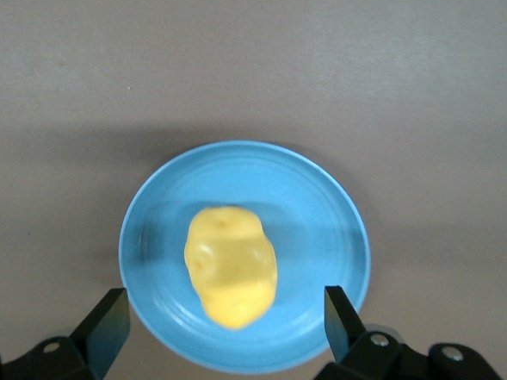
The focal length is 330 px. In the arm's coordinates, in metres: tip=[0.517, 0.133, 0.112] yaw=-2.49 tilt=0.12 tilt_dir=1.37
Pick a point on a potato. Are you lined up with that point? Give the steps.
Potato: pixel (231, 264)
Going straight down, the gripper lands at: (240, 245)
Gap right in the picture ≈ -0.006 m
Gap up in the picture ≈ -0.012 m
Picture right, in the arm's axes = (cos(yaw), sin(yaw)) = (cos(-2.49), sin(-2.49)) = (-0.795, -0.606)
Picture up, in the arm's axes = (-sin(yaw), cos(yaw)) = (0.606, -0.795)
Move = gap right × picture right + gap up × picture up = -0.006 × (-0.795, -0.606) + (-0.012) × (0.606, -0.795) = (-0.003, 0.013) m
New position = tip + move = (0.517, 0.133) + (-0.003, 0.013) = (0.514, 0.146) m
Distance to move = √((-0.003)² + 0.013²) = 0.013 m
Lined up (within 0.02 m)? 0.013 < 0.02, so yes
